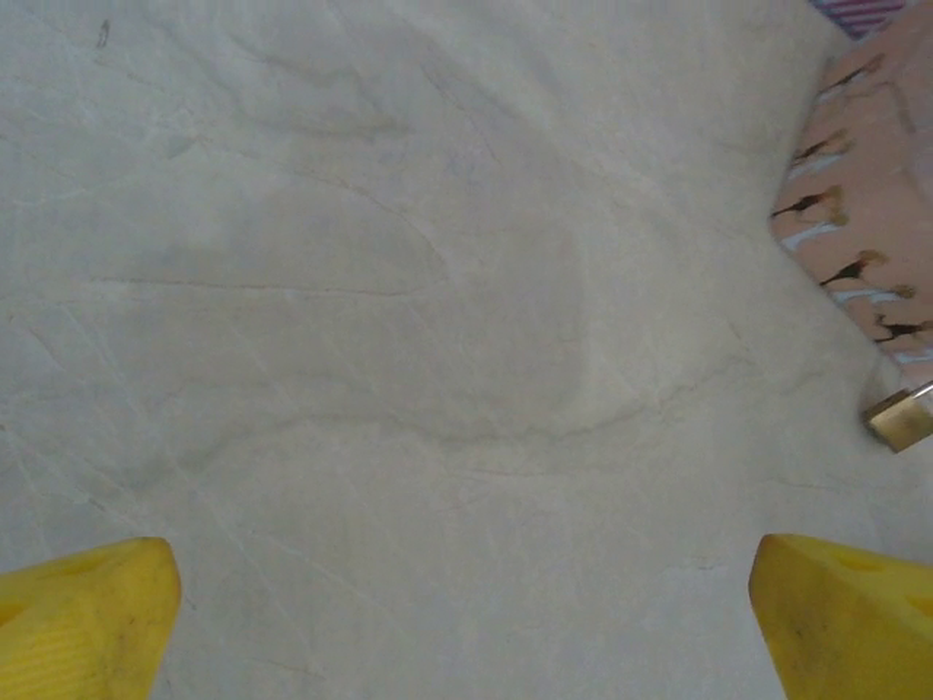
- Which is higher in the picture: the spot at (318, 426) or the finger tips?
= the spot at (318, 426)
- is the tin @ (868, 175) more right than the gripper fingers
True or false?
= true
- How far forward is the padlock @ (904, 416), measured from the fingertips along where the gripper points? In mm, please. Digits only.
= 196
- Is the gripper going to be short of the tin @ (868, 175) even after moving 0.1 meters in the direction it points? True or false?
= true
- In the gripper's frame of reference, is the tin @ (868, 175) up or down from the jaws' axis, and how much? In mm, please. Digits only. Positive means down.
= -29
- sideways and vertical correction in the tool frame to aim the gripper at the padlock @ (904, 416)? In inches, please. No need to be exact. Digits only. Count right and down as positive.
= 10, 4
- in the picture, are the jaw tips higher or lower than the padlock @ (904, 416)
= lower
